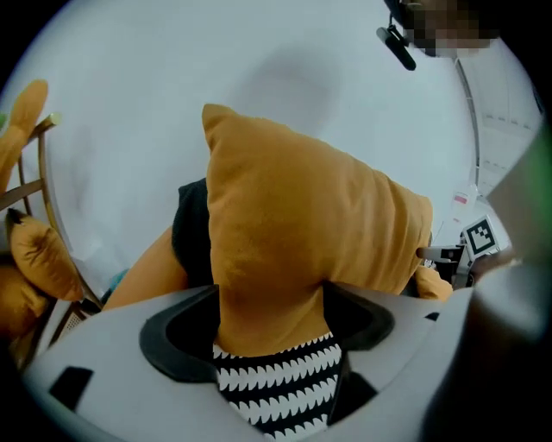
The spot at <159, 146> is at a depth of 0.235 m.
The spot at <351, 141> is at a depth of 0.329 m.
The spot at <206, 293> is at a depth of 0.086 m.
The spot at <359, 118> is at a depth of 0.302 m.
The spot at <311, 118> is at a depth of 0.285 m.
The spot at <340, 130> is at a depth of 0.311 m.
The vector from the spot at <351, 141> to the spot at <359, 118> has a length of 0.086 m.
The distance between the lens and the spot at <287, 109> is 0.265 m.
